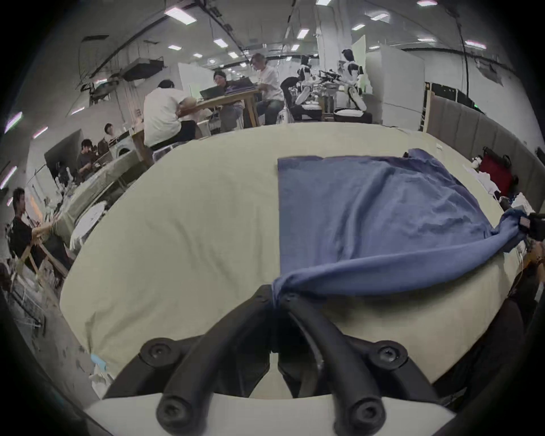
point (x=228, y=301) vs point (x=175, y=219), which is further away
point (x=175, y=219)

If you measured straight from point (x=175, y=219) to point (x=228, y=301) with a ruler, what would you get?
about 24.9 cm

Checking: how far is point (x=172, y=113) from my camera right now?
about 114.4 cm

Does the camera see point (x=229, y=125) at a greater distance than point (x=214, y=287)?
yes

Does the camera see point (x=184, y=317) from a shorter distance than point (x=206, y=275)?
yes

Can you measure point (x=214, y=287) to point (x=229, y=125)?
about 236.2 cm

